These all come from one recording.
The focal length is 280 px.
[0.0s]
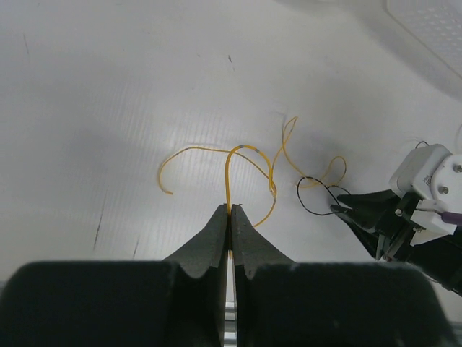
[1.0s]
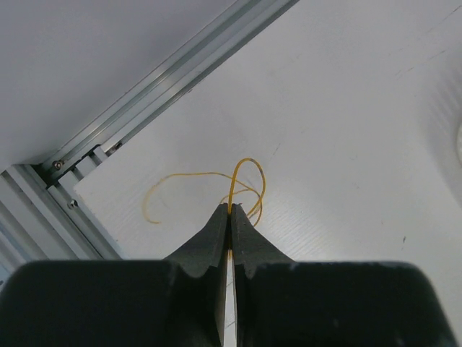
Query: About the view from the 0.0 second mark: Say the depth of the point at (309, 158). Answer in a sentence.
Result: I'd estimate 34.5cm.
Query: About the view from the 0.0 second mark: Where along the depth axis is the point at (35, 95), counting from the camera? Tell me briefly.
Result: Roughly 25.0cm.
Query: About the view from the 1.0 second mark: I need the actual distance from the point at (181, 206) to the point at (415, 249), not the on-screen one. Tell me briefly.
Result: Best guess: 28.1cm.
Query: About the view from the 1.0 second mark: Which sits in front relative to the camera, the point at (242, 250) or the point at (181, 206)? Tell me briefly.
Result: Going with the point at (242, 250).
